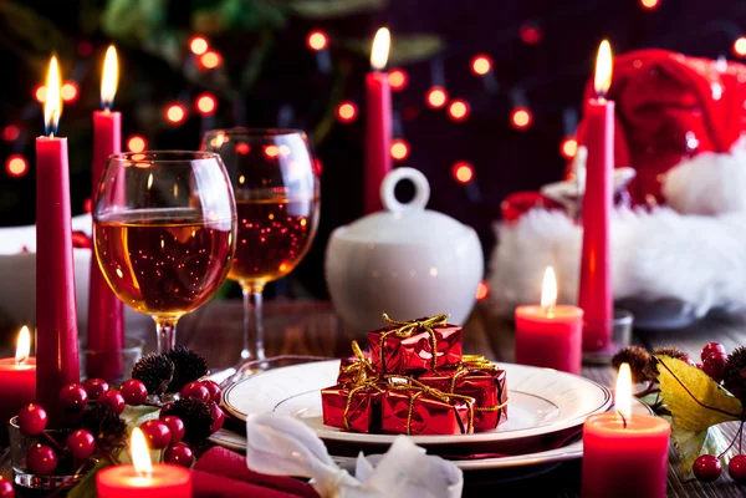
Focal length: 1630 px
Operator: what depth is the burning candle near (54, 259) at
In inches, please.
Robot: 39.4 inches
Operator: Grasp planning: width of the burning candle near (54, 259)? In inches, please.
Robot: 0.8 inches
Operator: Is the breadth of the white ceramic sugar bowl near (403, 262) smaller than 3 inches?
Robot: No
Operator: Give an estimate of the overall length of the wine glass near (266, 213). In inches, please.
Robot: 6.8 inches
